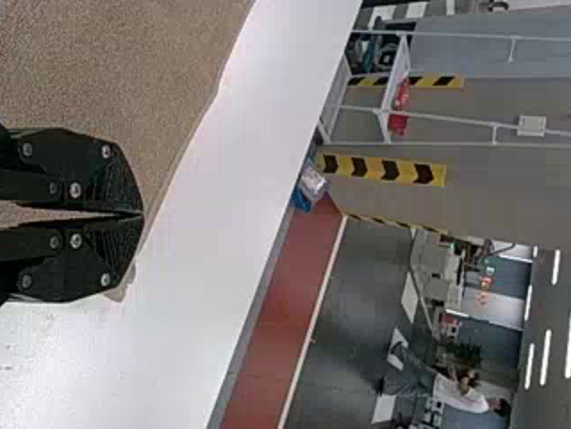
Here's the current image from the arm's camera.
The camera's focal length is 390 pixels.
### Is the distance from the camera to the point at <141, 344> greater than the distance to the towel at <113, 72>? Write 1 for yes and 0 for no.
1

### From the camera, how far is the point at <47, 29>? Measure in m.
Around 0.23 metres.

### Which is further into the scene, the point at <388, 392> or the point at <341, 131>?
The point at <388, 392>.

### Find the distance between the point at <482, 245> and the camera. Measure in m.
Around 10.34 metres.

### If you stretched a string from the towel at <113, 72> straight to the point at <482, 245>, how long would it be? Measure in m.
Around 11.42 metres.

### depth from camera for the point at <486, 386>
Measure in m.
Around 12.50 metres.

